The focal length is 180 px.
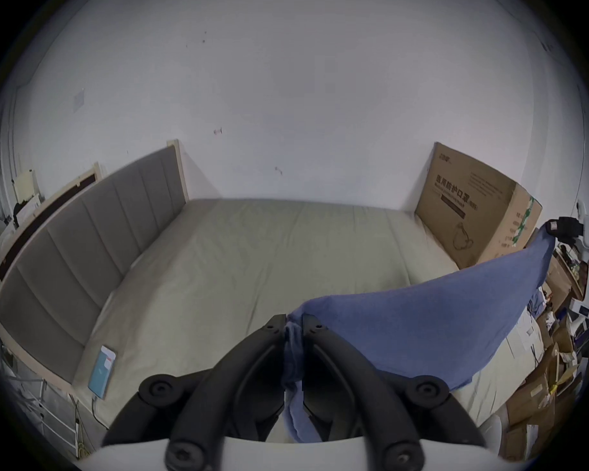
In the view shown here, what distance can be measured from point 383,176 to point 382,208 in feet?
0.676

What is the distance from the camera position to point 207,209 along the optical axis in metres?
0.911

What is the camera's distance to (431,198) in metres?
0.896

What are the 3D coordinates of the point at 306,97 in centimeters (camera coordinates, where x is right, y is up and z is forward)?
(5.7, 66.5, 72.1)

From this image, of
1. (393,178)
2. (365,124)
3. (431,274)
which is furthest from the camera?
(393,178)

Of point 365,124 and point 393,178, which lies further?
point 393,178

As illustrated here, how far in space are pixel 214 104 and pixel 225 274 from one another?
0.840m

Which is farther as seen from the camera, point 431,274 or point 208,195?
point 208,195

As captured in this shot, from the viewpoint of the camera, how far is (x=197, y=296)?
48.4cm

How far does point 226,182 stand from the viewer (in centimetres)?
98.9

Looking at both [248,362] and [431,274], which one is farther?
[431,274]

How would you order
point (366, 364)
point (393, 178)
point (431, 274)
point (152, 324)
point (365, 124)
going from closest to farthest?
point (366, 364) < point (152, 324) < point (431, 274) < point (365, 124) < point (393, 178)

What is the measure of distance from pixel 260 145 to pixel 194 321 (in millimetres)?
843

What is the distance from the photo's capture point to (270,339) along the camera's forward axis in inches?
3.07

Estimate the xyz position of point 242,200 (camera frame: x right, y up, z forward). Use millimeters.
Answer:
(-300, 200, 1010)

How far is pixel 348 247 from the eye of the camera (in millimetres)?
714

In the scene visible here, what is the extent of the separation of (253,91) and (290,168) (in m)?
0.454

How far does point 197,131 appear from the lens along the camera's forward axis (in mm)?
804

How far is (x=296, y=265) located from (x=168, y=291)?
44.4 cm

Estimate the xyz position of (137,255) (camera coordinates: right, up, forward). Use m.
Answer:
(-0.657, -0.082, 0.576)

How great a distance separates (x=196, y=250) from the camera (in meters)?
0.645

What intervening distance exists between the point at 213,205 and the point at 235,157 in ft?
0.963

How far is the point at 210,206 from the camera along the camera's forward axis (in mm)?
946
